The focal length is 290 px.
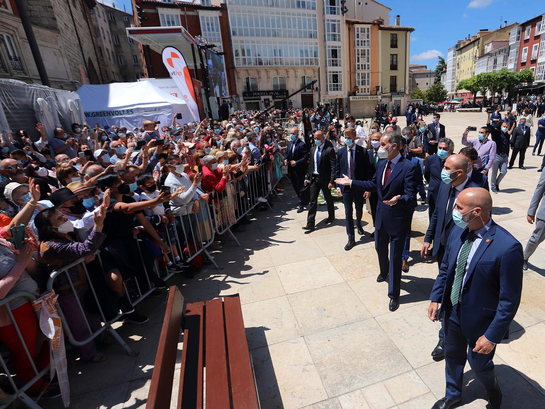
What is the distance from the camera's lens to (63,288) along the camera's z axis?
287 centimetres

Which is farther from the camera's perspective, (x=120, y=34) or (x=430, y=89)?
(x=430, y=89)

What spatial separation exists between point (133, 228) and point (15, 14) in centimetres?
2176

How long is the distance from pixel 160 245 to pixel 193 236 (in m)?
0.85

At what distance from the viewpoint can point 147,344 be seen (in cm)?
341

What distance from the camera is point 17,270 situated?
244 centimetres

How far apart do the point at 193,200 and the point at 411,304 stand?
3405 mm

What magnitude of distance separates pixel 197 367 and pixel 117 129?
1236 centimetres

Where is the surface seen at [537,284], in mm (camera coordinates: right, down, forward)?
(3561, 1073, 3949)

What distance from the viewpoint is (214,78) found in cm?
2236

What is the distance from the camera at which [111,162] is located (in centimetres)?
702

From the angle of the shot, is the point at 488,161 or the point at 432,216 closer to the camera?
the point at 432,216

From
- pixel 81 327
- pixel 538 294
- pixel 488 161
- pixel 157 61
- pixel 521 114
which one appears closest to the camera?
pixel 81 327

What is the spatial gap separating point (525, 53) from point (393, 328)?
6779 cm

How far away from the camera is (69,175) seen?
4137 millimetres

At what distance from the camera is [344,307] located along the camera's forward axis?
379 centimetres

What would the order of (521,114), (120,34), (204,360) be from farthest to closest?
(120,34) → (521,114) → (204,360)

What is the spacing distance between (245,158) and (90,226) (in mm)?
3341

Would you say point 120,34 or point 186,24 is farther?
point 120,34

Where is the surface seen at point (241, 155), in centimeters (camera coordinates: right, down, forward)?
(-71, -114, 679)

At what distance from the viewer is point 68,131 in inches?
463

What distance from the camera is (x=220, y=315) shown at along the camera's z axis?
2.93 m

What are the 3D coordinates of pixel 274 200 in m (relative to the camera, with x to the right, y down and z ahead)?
(0.06, -0.11, 8.70)
